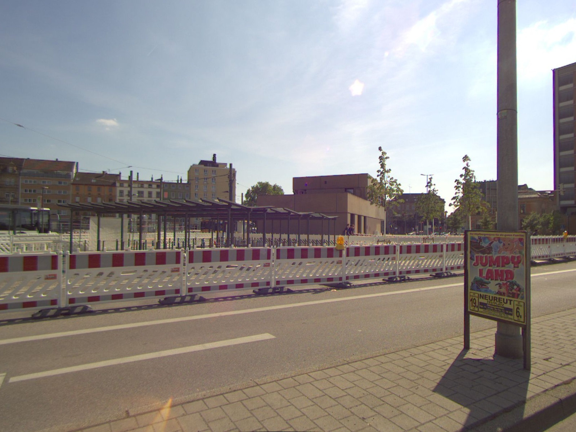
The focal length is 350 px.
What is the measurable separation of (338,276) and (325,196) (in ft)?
75.0

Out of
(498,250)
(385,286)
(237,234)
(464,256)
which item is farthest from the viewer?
(237,234)

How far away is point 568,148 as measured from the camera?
80.8 m

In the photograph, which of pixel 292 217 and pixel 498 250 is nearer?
pixel 498 250

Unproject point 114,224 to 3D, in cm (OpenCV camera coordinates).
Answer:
(-1001, 47, 2030)

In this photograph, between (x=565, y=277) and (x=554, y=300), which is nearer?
(x=554, y=300)

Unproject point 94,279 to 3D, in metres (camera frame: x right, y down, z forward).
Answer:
(-5.97, 1.88, 10.82)

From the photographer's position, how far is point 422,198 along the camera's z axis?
28198 mm

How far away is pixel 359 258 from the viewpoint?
1556 centimetres

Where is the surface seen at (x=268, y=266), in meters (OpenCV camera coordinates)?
(-0.84, 2.04, 14.88)

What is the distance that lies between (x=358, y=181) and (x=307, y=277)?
106ft

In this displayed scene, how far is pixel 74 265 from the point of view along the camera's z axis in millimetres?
6492

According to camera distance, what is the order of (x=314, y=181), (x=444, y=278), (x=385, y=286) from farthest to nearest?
(x=314, y=181)
(x=444, y=278)
(x=385, y=286)

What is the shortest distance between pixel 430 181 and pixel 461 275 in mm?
26294

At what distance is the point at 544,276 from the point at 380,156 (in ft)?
35.8

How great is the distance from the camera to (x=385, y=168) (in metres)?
19.7

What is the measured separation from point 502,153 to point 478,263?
1.14m

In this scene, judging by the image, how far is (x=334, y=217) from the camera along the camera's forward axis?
31.8 m

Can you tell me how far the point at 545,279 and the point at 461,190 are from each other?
45.7ft

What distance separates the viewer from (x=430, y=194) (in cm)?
2840

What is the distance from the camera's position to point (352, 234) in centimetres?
2802

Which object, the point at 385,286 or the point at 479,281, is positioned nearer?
the point at 479,281

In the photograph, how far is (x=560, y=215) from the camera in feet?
234
